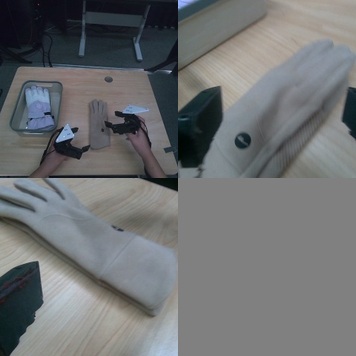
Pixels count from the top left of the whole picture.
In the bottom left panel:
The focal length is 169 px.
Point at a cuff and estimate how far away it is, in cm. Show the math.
Location: (143, 275)
Opposite edges: (120, 254), (172, 290)
Size in pixels = √((172 - 120)² + (290 - 254)²) = 63 px
Actual size ≈ 5.7 cm
Depth = focal length × actual size / size in pixels = 169 × 5.7 / 63 = 15.3 cm
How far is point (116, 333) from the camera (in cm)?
13.5
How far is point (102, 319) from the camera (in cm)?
14.2
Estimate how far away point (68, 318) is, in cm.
13.8
